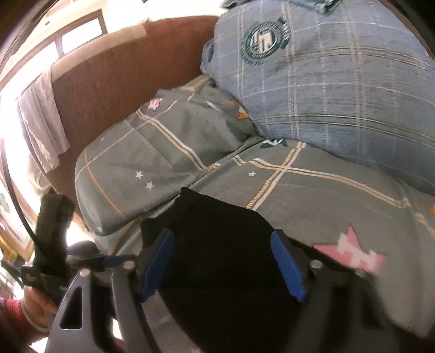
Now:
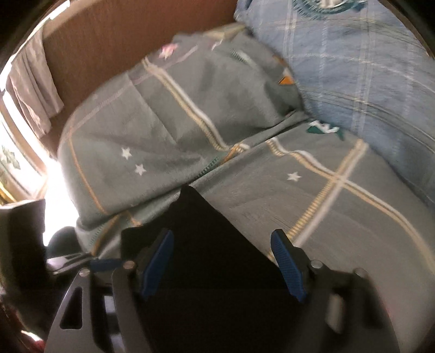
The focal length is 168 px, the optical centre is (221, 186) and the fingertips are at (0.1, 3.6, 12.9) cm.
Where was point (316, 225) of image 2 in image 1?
[269, 193]
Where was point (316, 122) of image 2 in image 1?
[267, 140]
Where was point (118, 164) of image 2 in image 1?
[132, 183]
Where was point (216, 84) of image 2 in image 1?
[193, 126]
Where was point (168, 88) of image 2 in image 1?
[161, 131]
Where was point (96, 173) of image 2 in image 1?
[115, 190]
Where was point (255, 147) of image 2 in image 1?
[225, 163]
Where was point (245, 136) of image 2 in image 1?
[218, 159]
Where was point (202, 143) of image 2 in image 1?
[190, 165]
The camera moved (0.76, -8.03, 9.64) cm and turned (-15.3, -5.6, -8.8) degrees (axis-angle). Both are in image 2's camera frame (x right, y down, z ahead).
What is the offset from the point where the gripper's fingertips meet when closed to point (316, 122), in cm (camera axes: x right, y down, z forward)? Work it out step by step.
Same point in image 1: (267, 140)
Lens distortion: too large to triangulate
Depth by eye ≈ 24.8 cm
Right of the camera ≈ 16.8 cm
Down from the camera ≈ -11.4 cm
Offset = (right, down, depth) - fingertips = (16.8, -11.4, 24.8) - (0.1, 3.6, 12.9) = (16.7, -15.0, 11.9) cm
Between the fingers? no
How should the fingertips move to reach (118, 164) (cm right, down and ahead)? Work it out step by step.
Same point in image 1: (132, 183)
Lens distortion: noticeable, but triangulation still works here
With the camera's turn undone = (132, 183) rotated by (15.3, 5.6, 8.8) degrees = (153, 125)
Shift in y = 125 - 164 = -39 px
Pixels from centre = 125 - 186 = -61 px
Depth = (focal length * move down - pixels from centre * move ahead) / shift = (168 * (-8.03) - (-61) * 9.64) / (-39) = (-1349.04 - (-588.04)) / (-39) = -761 / (-39) = 19.5 cm
Right of the camera ≈ -13.9 cm
Down from the camera ≈ -3.0 cm
Offset = (right, down, depth) - fingertips = (-13.9, -3.0, 19.5) - (0.1, 3.6, 12.9) = (-14.0, -6.6, 6.6) cm
Between the fingers? no
